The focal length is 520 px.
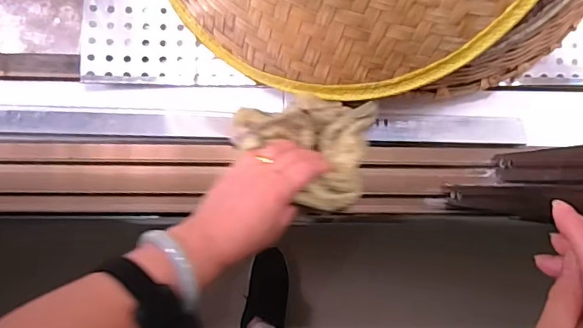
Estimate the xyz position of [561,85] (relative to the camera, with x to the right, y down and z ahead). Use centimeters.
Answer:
(29.6, -8.6, 56.7)

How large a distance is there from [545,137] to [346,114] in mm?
219

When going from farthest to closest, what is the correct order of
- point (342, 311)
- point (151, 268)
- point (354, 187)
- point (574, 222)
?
point (342, 311) → point (354, 187) → point (151, 268) → point (574, 222)

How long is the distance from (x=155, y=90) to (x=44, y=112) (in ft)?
0.372

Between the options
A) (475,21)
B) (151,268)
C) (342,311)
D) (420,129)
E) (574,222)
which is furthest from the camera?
(342,311)

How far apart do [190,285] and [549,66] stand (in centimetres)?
44.1

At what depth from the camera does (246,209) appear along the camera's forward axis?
0.432 metres

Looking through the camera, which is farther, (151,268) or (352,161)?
(352,161)

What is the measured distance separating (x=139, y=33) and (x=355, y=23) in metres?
0.240

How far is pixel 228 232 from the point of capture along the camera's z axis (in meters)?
0.418

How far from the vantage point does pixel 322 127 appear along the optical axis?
500mm

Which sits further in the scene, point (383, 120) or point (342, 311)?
point (342, 311)

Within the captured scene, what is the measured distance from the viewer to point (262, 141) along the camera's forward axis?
501 millimetres

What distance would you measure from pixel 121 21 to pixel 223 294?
83.9 centimetres

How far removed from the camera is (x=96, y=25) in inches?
20.98

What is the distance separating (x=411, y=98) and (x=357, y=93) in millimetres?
64

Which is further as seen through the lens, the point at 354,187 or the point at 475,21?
the point at 354,187

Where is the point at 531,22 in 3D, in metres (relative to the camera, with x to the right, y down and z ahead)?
(0.225, -0.133, 0.485)

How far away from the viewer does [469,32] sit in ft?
1.465

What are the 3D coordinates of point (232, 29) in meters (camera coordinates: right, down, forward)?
(-0.057, -0.129, 0.497)

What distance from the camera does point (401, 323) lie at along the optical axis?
1.216 meters

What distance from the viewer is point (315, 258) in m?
1.257

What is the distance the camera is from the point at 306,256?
4.119 feet
